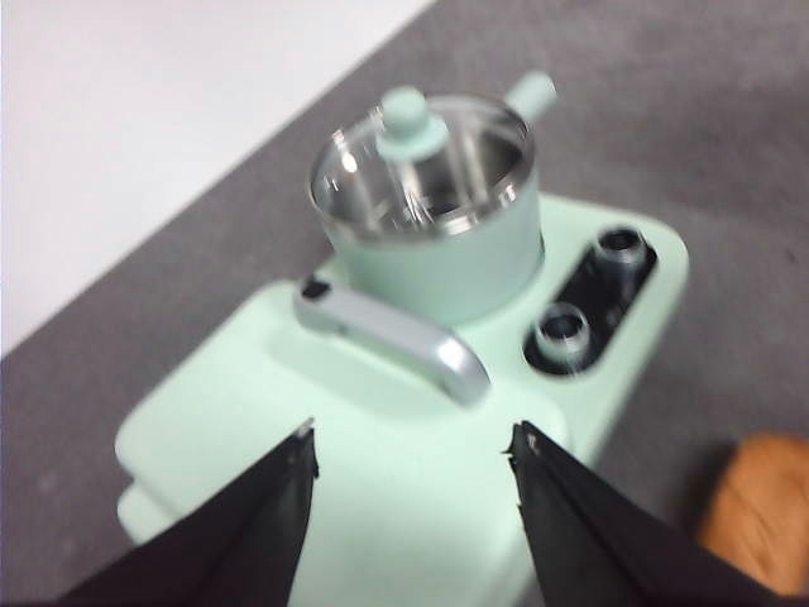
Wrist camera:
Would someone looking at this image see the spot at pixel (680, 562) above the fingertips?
No.

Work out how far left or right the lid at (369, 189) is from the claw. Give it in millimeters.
From here, 35 millimeters left.

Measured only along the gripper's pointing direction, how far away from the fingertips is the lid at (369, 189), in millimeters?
Looks like 332 millimeters.

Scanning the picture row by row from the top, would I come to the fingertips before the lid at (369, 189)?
No.

